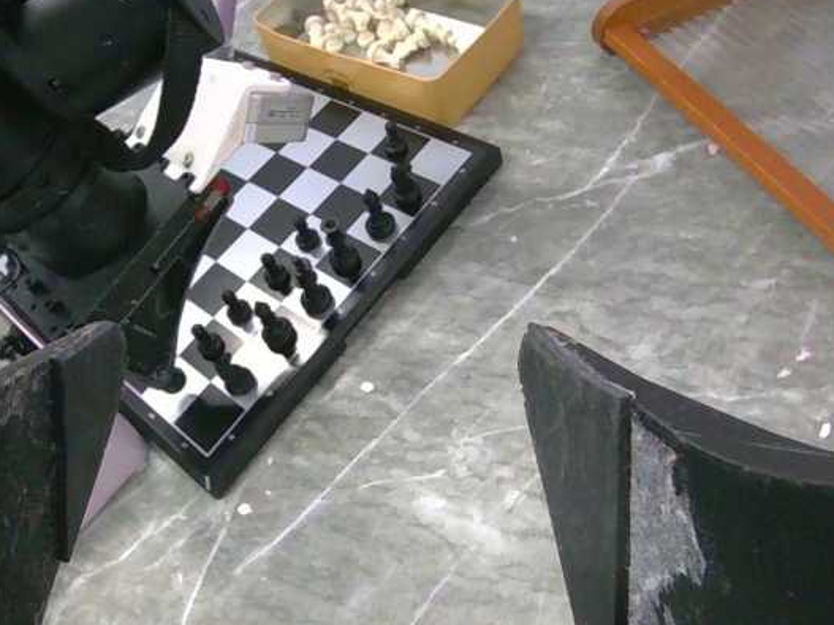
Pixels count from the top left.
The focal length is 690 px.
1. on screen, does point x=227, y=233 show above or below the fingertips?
above
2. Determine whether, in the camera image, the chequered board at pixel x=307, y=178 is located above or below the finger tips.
above
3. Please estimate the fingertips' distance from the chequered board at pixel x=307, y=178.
approx. 0.343 m
